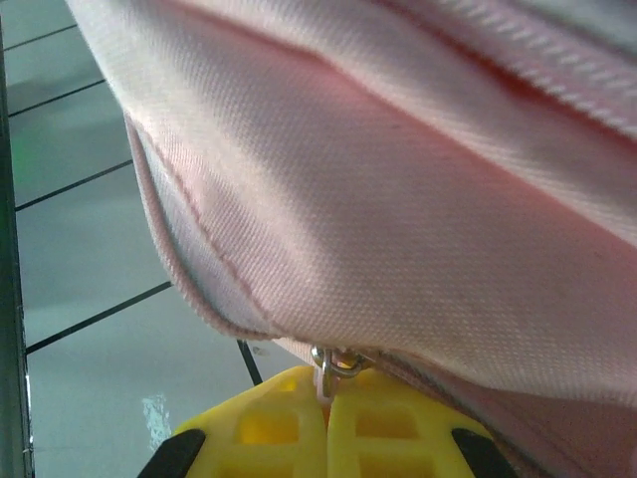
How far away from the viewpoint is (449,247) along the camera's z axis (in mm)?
62

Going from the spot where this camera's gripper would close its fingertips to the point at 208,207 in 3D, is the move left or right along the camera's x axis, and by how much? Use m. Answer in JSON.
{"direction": "left", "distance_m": 0.022}

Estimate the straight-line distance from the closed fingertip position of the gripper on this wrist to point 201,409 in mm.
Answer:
100

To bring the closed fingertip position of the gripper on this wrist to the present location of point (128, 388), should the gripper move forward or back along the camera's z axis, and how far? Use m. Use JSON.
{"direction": "forward", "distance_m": 0.084}

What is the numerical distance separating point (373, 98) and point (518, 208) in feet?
0.095

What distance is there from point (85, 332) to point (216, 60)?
0.588 ft

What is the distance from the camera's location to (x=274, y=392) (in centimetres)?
7.6

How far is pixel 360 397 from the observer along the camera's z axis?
7.3cm

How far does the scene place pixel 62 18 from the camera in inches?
14.30

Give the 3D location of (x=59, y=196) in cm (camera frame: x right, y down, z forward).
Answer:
(-16.2, -2.9, 24.4)

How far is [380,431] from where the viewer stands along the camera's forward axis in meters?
0.071

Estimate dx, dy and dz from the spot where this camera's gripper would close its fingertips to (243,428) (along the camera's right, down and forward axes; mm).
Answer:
(-15, -2, -24)

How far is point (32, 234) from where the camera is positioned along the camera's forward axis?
23.1cm

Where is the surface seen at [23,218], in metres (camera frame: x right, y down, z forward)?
(-0.180, -0.015, 0.238)

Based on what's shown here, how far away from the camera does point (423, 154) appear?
6.2 cm

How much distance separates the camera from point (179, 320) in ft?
0.630

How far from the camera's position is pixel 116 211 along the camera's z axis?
0.232 m

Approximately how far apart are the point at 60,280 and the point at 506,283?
0.746 feet

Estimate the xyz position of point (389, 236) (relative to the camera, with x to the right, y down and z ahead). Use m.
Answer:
(0.011, -0.001, 0.062)

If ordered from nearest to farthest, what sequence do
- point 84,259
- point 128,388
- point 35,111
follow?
point 128,388
point 84,259
point 35,111

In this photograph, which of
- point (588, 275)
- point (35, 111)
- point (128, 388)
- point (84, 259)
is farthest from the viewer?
point (35, 111)

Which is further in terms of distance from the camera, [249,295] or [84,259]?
[84,259]

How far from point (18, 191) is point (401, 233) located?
0.922 feet

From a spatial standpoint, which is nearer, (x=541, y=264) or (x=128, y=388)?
(x=541, y=264)

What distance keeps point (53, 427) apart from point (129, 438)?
1.46 inches

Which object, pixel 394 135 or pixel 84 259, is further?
pixel 84 259

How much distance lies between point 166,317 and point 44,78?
0.839ft
